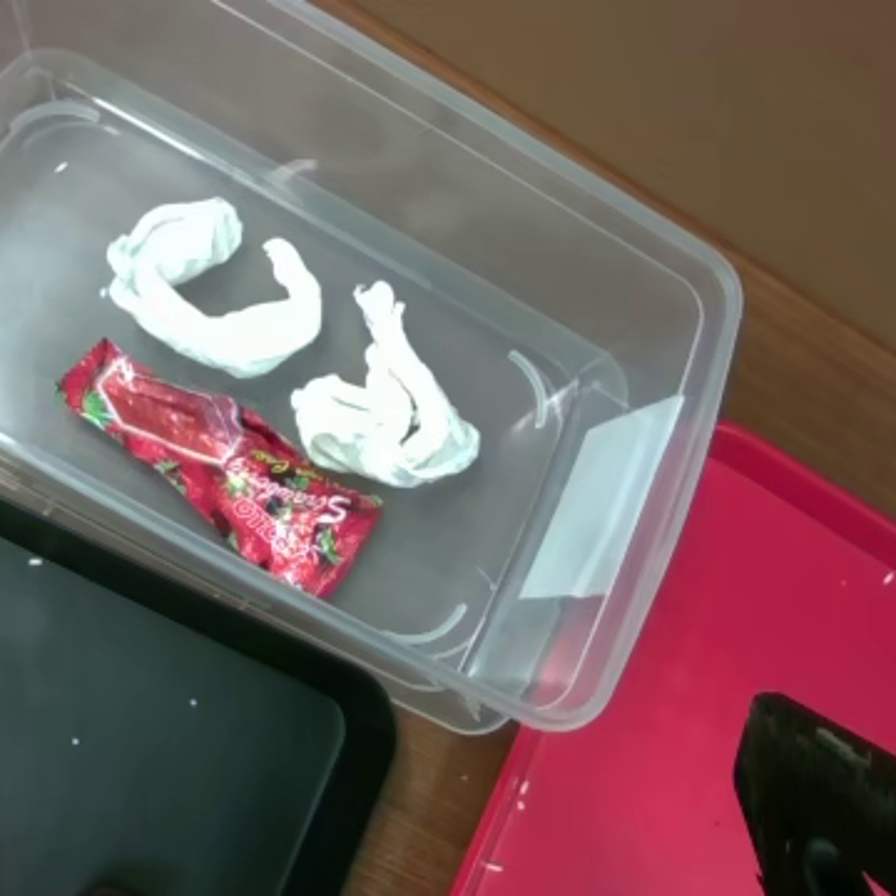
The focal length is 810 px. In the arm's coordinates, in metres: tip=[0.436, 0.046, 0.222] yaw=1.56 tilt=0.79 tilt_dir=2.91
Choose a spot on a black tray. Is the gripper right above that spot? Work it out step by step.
Black tray: pixel (187, 737)
Where the gripper would land: (212, 716)
Error right in the picture ≈ -0.009 m
Error up in the picture ≈ -0.007 m
Picture right, in the arm's axes = (cos(yaw), sin(yaw)) = (cos(1.56), sin(1.56)) = (0.011, 1.000)
Picture up, in the arm's axes = (-sin(yaw), cos(yaw)) = (-1.000, 0.011)
Move = error right * picture right + error up * picture up = -0.009 * (0.011, 1.000) + (-0.007) * (-1.000, 0.011) = (0.007, -0.009) m
Target = tip + move = (0.436, 0.046) + (0.007, -0.009) = (0.443, 0.037) m
Distance to move = sqrt(0.007^2 + (-0.009)^2) = 0.011 m
Lined up (within 0.02 m)? 0.011 < 0.02, so yes
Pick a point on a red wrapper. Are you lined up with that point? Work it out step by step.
Red wrapper: pixel (297, 521)
Where the gripper would land: (212, 716)
Error right in the picture ≈ 0.027 m
Error up in the picture ≈ 0.075 m
Picture right, in the arm's axes = (cos(yaw), sin(yaw)) = (cos(1.56), sin(1.56)) = (0.011, 1.000)
Picture up, in the arm's axes = (-sin(yaw), cos(yaw)) = (-1.000, 0.011)
Move = error right * picture right + error up * picture up = 0.027 * (0.011, 1.000) + 0.075 * (-1.000, 0.011) = (-0.075, 0.028) m
Target = tip + move = (0.436, 0.046) + (-0.075, 0.028) = (0.361, 0.074) m
Distance to move = sqrt((-0.075)^2 + 0.028^2) = 0.080 m
Lined up (within 0.02 m)? 0.080 >= 0.02, so no
